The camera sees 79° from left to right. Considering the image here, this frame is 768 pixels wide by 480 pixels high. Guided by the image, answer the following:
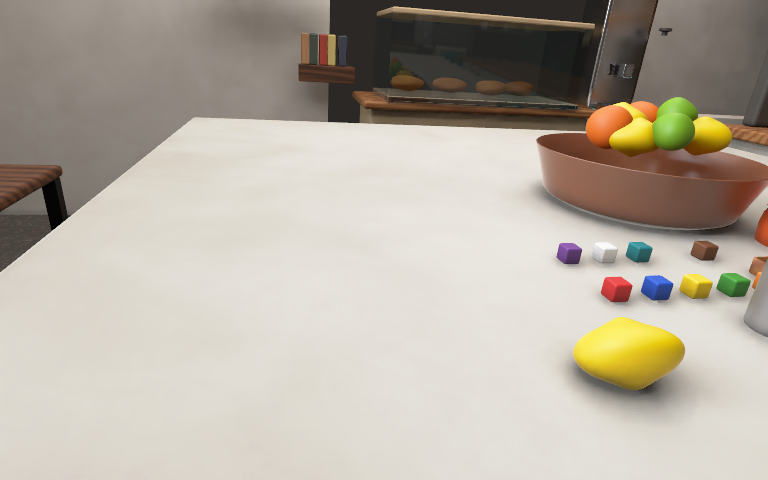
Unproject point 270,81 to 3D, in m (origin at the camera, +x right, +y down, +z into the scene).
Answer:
(-0.746, -1.041, 3.049)

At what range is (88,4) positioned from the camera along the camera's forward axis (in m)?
2.707

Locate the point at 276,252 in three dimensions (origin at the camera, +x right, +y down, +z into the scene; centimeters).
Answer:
(-18.0, 2.1, 77.5)

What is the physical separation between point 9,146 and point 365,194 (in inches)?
116.88

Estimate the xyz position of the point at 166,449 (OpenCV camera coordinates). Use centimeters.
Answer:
(-18.5, 17.8, 39.5)

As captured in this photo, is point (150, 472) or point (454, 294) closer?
point (150, 472)

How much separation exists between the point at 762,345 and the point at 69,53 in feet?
11.358

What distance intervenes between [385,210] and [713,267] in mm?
626

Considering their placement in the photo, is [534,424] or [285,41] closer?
[534,424]

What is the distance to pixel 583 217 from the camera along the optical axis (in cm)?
105.5

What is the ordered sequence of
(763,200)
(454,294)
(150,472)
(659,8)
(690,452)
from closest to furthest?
(150,472) < (690,452) < (454,294) < (763,200) < (659,8)

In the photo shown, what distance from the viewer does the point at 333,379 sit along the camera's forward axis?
0.491 metres

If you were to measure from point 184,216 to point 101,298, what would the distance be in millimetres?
317

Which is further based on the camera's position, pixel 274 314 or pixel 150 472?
pixel 274 314

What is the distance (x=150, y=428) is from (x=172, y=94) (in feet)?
9.878

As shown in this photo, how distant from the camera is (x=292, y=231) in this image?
2.839ft

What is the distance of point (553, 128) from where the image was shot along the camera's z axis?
292.3cm

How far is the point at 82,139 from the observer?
117.19 inches

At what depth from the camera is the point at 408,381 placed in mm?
495

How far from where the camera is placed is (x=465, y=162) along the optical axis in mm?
1507

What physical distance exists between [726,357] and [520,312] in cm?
24.9

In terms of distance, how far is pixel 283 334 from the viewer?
0.560m

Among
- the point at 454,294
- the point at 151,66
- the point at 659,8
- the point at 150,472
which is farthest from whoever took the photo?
the point at 659,8
